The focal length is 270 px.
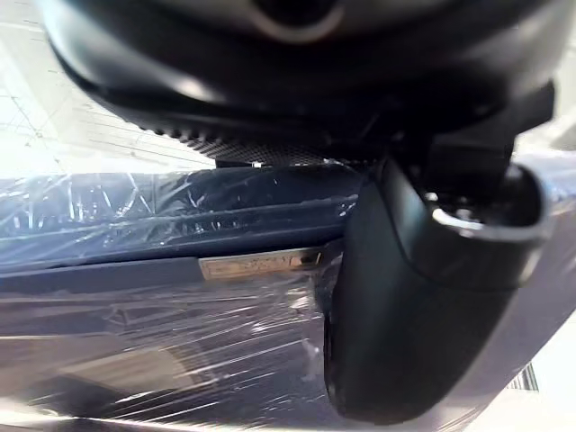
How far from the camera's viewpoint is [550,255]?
87mm

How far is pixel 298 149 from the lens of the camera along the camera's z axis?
57 millimetres

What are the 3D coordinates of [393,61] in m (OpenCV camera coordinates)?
(0.016, -0.028, 0.044)

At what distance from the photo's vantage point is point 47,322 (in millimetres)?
75

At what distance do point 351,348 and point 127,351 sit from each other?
0.239ft

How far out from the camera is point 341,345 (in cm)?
6.4

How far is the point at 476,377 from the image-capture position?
0.421 ft

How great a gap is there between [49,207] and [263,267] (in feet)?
0.181

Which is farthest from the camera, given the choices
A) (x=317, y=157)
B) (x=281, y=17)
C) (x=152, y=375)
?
(x=152, y=375)

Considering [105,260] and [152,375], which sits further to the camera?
[152,375]

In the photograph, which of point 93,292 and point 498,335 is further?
point 498,335

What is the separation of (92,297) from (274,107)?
0.068m

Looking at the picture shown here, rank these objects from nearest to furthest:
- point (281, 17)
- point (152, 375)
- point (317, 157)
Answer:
1. point (281, 17)
2. point (317, 157)
3. point (152, 375)

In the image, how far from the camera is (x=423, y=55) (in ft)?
0.141

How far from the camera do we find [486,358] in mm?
118

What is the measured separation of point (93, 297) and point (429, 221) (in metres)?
0.082

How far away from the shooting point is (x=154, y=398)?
109 millimetres

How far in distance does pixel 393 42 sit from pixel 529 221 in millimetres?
37

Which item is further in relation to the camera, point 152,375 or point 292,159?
point 152,375

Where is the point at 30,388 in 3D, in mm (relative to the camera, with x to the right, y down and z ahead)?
(-102, 60, 98)

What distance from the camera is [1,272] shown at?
6.3 centimetres

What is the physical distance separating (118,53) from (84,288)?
0.056m

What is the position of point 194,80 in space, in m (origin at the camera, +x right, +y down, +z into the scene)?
(-0.018, -0.026, 0.046)
